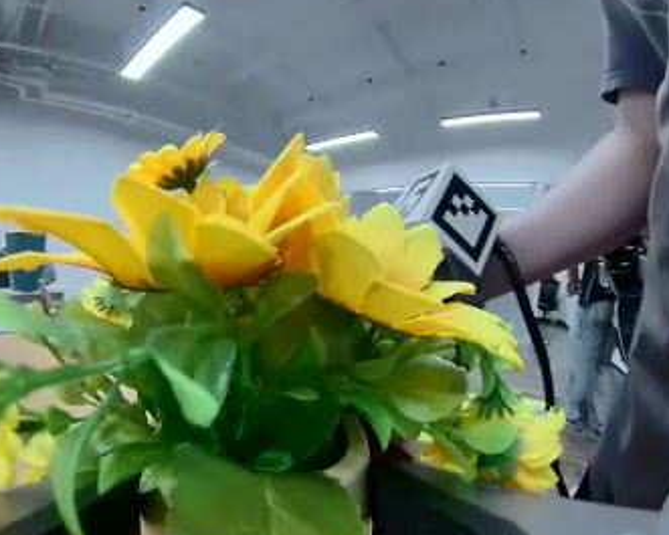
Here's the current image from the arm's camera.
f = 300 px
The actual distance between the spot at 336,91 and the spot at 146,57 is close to 3.17 meters.
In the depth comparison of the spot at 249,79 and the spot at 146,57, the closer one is the spot at 146,57.
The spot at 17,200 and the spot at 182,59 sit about 2.80 meters from each other.
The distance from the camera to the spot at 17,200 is 2.27 meters.
